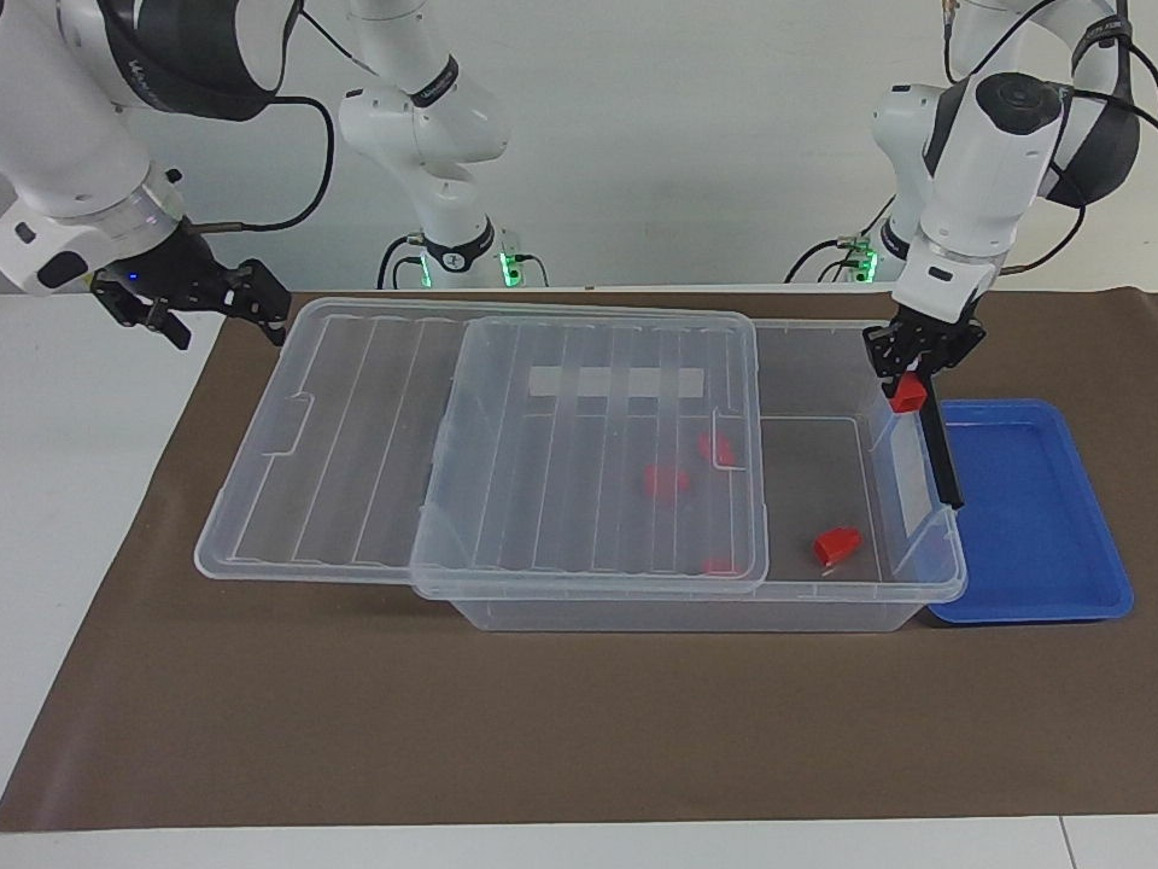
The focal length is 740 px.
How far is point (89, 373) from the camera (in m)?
1.120
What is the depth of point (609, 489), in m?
0.817
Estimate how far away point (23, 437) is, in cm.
104.7
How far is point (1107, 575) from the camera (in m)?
0.938
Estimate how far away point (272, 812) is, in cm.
78.1
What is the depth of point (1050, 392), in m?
1.136
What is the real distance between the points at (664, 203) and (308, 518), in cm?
130.6
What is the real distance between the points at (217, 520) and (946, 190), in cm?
78.3
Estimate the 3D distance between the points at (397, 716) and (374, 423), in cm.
33.5
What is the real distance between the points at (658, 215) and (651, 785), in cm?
142.3
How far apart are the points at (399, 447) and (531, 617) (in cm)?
25.9
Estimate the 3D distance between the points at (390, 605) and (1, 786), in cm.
42.4
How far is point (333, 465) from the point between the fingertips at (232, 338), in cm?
16.5
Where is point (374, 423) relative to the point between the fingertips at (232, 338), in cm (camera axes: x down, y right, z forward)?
8.2, 9.3, 11.3
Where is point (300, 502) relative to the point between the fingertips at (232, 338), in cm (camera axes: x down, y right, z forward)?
16.8, 4.0, 5.5
